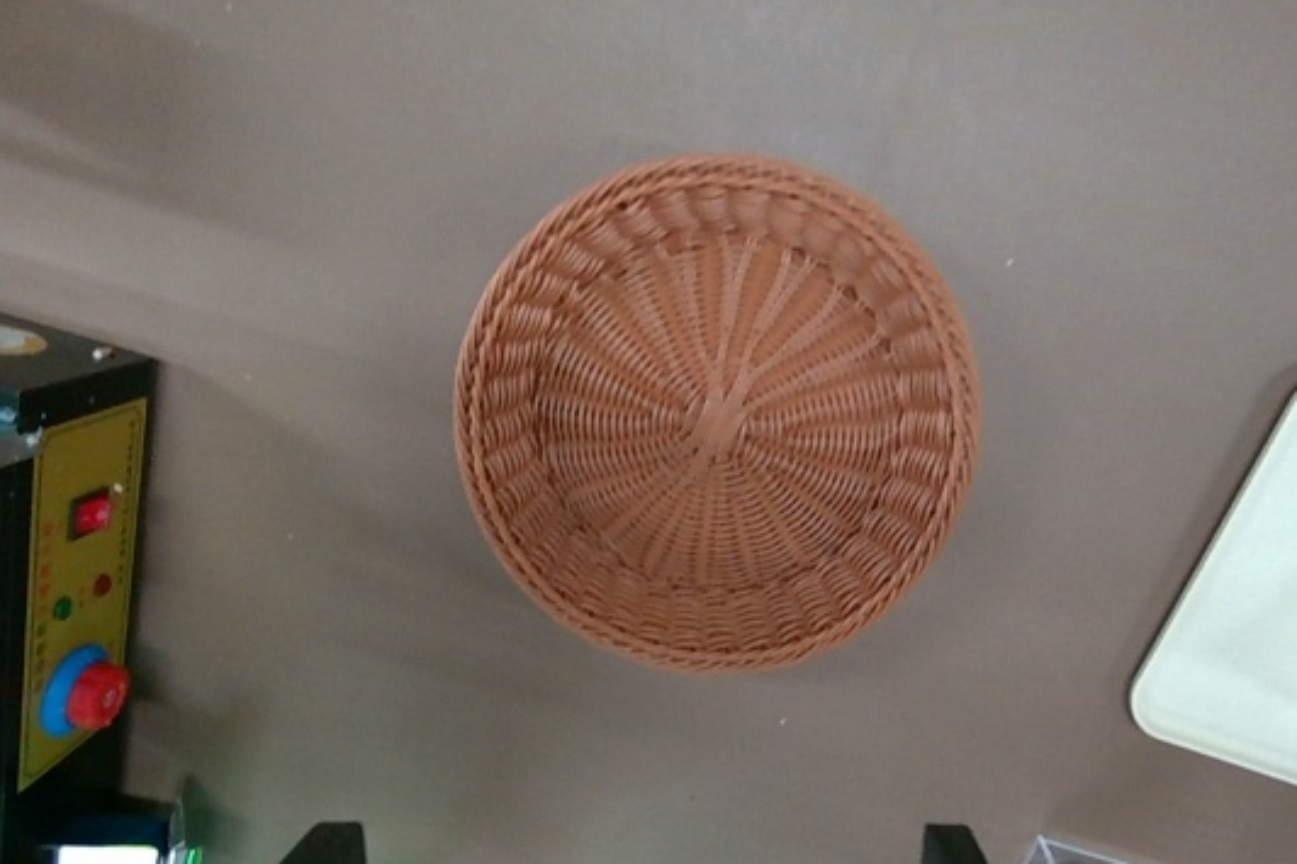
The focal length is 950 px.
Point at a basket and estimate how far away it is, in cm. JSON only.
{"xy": [716, 414], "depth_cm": 56.7}
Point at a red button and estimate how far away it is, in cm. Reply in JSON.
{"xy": [98, 694], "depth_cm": 57.8}
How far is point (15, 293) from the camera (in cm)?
57.1
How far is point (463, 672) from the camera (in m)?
0.646
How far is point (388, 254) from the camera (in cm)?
55.6
